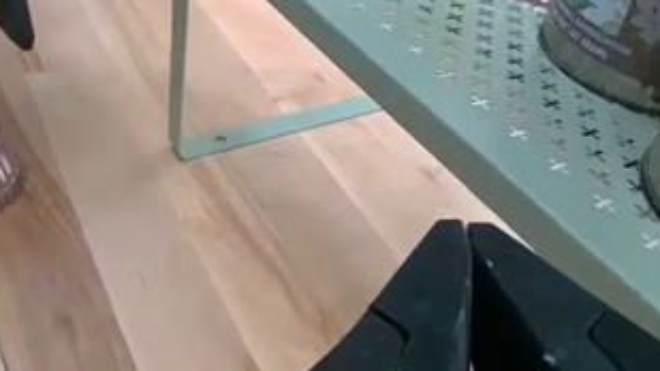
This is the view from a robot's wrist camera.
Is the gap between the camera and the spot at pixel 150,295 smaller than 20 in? yes
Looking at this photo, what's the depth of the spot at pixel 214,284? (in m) 0.33 m
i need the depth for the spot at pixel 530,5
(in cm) 26 cm
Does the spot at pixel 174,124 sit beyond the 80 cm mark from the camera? no
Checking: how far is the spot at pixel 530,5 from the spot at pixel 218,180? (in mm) 199 mm
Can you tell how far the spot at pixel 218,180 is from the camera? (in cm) 39 cm
